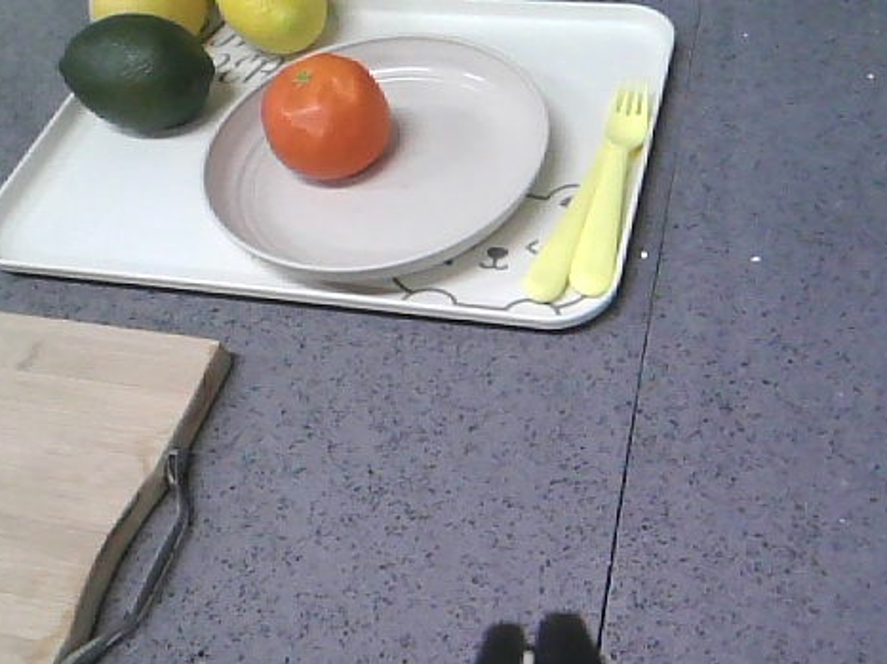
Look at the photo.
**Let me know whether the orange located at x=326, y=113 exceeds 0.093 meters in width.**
no

